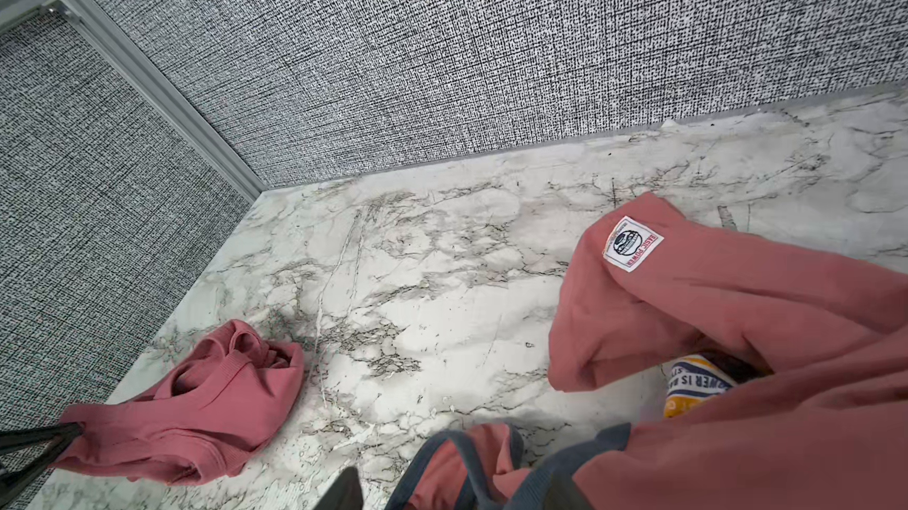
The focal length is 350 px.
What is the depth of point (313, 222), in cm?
61.5
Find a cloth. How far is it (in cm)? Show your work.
Pixel: (185, 433)
Edge pixels: (162, 379), (214, 478)
Apparent size = sqrt((214 - 162)**2 + (478 - 379)**2) = 112 px
Physical size ~ 10.8 cm
Distance = focal length * physical size / apparent size = 350 * 10.8 / 112 = 33.8 cm
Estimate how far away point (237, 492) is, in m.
0.36
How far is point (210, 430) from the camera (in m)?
0.34
